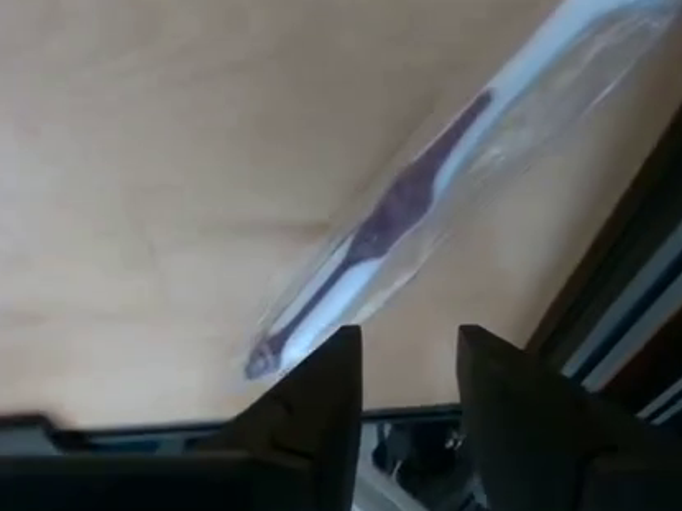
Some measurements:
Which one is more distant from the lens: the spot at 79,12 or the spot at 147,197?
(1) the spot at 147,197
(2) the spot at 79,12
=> 1
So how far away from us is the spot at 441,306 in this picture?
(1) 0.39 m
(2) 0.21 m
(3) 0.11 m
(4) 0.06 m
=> 2
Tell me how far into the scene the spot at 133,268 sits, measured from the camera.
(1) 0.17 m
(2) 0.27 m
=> 1
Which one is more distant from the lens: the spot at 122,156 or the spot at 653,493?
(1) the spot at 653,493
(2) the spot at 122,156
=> 2
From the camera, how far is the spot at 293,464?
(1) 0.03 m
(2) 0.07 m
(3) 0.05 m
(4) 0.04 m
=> 3
